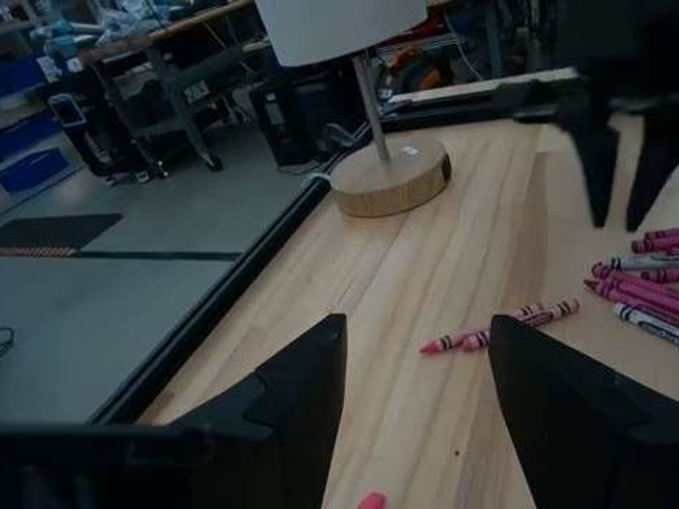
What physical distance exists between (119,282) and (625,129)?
2.59 metres

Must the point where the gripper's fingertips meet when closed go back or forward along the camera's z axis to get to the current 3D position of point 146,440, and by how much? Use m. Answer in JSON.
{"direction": "back", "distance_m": 0.073}

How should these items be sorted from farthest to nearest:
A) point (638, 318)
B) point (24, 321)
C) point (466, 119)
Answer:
point (24, 321) > point (466, 119) > point (638, 318)

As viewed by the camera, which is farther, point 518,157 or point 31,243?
point 31,243

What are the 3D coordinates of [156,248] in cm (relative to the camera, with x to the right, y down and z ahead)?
(-107.0, -3.7, 279.5)

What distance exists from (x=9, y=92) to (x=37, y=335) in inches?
141.01

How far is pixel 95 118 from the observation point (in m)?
3.78

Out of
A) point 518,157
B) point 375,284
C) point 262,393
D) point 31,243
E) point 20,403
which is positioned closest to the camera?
point 262,393

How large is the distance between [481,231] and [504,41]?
9.983 feet

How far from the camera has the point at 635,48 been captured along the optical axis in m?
0.23

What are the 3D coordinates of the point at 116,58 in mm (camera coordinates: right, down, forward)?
(-1685, -1490, 3635)

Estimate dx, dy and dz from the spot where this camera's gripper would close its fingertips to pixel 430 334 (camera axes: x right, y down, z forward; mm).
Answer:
(47, 38, 221)

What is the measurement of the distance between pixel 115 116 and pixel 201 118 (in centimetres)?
65.0

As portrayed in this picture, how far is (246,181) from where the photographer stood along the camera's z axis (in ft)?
10.68

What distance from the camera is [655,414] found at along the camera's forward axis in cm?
5.7

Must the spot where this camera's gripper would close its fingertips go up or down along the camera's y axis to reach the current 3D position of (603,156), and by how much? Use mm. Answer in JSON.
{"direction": "up", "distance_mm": 84}

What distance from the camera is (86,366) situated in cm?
199.6

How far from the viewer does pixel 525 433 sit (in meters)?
0.08

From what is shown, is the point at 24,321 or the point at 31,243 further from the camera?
the point at 31,243

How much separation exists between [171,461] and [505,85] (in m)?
0.34

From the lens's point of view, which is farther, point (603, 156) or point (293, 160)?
point (293, 160)

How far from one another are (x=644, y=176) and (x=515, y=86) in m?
0.10

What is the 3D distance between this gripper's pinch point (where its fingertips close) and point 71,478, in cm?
8.2

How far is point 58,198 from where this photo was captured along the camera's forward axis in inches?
173.27

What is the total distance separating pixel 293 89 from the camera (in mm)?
2965

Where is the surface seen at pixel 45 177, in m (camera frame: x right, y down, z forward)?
(-3.001, -0.791, 4.964)

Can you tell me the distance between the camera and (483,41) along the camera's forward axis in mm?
2894
